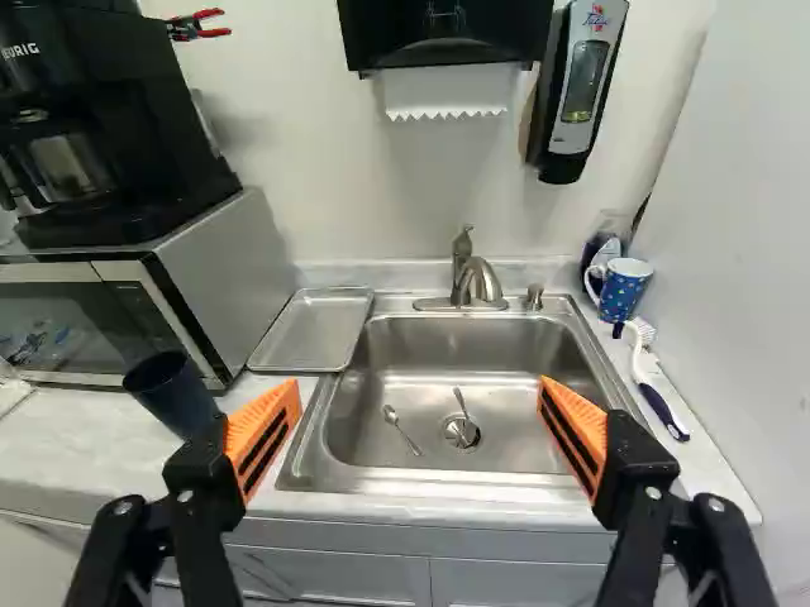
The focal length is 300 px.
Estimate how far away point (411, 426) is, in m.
0.777
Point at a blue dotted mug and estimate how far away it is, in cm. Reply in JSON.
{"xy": [625, 275], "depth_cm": 65.1}
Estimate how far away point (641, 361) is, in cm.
62.4
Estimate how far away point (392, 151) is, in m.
0.705
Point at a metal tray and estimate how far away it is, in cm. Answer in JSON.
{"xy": [313, 338], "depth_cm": 74.5}
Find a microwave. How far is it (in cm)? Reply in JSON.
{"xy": [204, 290], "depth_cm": 53.2}
